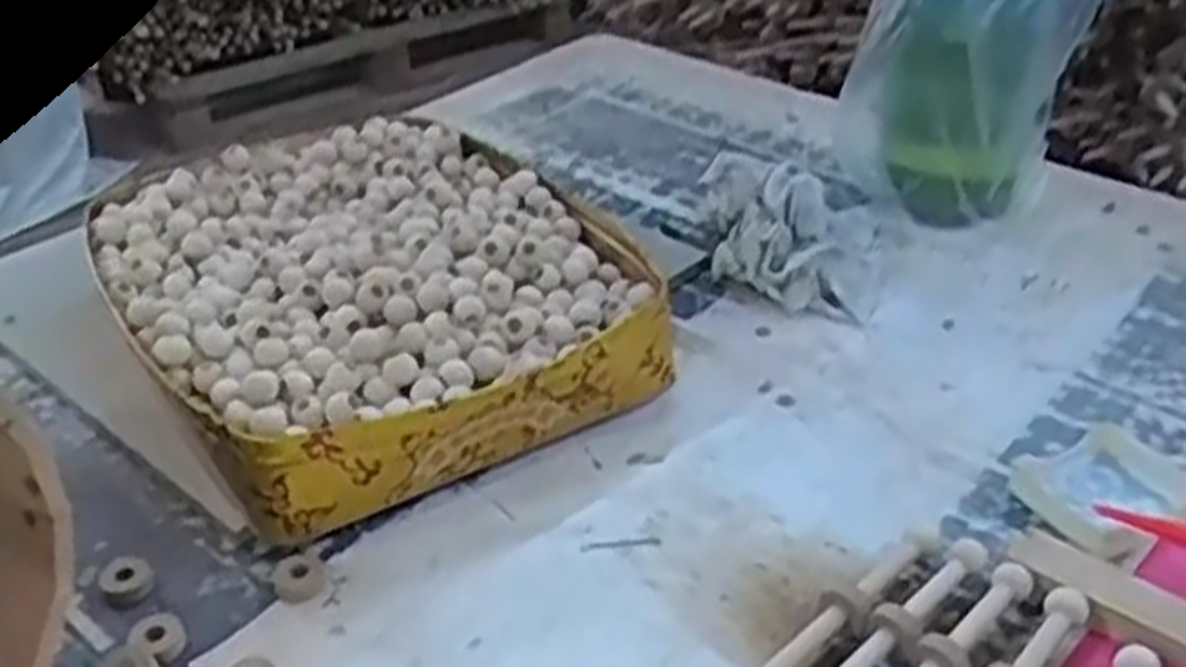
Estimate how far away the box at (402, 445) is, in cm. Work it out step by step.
Edge pixels: (127, 346), (669, 284)
Real span: about 35.4 cm
Span in the image = sqrt((669 - 127)^2 + (346 - 284)^2) = 546 px
Focal length: about 1220 px
Depth = focal length * real span / span in the image = 1220 * 35.4 / 546 = 79.1 cm
